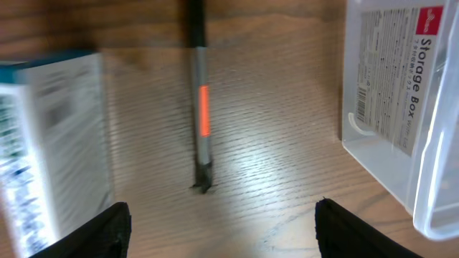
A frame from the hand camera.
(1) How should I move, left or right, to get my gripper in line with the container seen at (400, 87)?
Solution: right
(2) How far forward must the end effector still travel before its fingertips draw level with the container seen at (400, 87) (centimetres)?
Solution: 5.7 cm
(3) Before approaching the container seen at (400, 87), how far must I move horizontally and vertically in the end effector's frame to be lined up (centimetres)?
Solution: 9.7 cm to the right and 3.6 cm up
